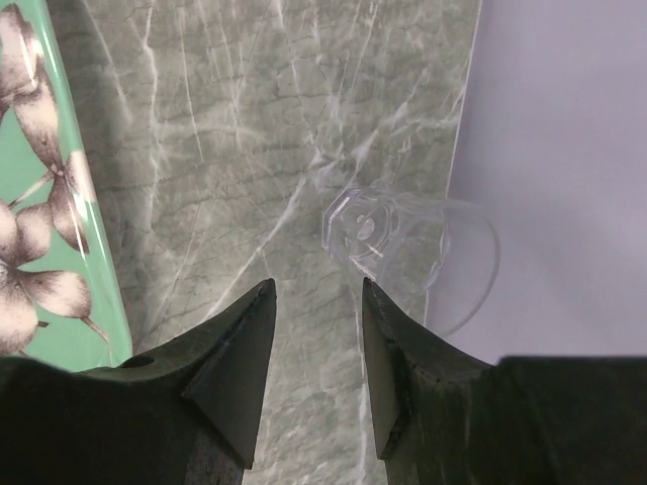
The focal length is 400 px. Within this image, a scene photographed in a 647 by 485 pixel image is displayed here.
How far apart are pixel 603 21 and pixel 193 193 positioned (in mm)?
206

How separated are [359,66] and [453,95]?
6.1 centimetres

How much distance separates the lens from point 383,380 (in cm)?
8.4

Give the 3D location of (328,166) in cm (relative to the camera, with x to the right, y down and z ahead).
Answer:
(-0.2, -3.8, 20.4)

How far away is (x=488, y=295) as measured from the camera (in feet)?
0.827

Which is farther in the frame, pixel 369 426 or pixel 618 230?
pixel 369 426

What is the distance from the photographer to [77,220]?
161 mm

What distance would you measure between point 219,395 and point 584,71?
21.8cm

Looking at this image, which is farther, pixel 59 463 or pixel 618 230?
pixel 618 230

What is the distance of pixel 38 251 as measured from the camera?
159mm

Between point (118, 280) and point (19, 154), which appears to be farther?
point (118, 280)

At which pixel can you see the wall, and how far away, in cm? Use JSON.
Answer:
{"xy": [566, 152], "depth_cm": 20.4}

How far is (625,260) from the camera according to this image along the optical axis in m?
0.183

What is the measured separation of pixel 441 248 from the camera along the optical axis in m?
0.244

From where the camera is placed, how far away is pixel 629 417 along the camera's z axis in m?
0.031

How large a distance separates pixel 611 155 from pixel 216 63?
18.4 centimetres

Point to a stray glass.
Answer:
(389, 243)

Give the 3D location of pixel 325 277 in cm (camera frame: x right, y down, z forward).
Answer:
(-0.3, 2.1, 22.6)

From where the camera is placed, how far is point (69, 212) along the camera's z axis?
0.159m
